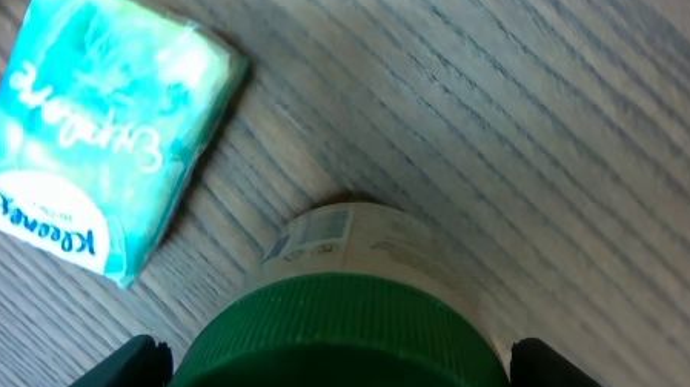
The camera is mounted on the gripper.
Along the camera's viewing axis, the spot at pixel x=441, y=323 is 3.2 inches out.
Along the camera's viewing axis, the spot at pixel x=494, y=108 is 6.2 inches out.
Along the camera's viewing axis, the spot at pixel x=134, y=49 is 4.9 inches out.
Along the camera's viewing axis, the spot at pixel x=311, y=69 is 6.1 inches out.
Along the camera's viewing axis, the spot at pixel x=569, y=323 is 6.9 inches out.
